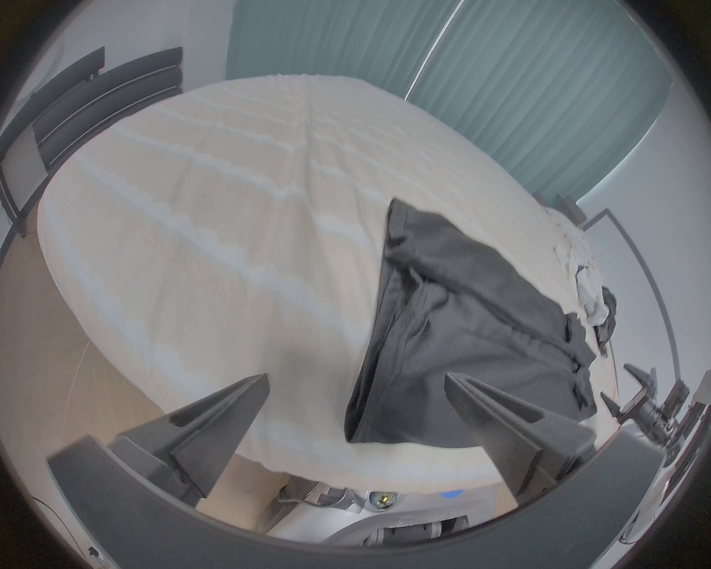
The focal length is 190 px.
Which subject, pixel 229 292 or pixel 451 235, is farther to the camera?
pixel 451 235

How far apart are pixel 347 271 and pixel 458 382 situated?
0.104 m

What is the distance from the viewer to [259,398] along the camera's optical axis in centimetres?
8.0

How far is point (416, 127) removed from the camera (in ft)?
1.537

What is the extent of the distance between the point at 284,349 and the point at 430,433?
0.112 m

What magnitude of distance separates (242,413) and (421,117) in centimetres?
100.1

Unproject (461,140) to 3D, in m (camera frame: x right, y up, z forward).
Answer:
(0.515, 0.688, 0.708)

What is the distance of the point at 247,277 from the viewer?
0.111 meters

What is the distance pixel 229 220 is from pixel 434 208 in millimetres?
243

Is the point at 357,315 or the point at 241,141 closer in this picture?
the point at 357,315

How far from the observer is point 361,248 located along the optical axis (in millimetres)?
163

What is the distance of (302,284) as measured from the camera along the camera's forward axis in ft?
0.404

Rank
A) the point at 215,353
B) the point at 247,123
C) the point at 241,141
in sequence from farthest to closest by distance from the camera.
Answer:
the point at 247,123 > the point at 241,141 > the point at 215,353

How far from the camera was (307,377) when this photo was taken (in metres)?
0.100

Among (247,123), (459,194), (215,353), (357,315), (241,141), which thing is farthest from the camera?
(459,194)

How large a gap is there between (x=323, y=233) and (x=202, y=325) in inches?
4.26

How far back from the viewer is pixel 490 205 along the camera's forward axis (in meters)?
0.364

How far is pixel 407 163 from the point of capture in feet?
0.936

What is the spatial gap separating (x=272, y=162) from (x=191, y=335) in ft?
0.592

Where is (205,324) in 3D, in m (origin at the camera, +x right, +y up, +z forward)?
(-0.083, -0.022, 0.090)

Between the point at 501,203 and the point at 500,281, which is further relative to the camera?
the point at 501,203

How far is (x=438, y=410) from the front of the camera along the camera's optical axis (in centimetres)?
11.1

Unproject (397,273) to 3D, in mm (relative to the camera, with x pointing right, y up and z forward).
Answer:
(36, 9, 156)
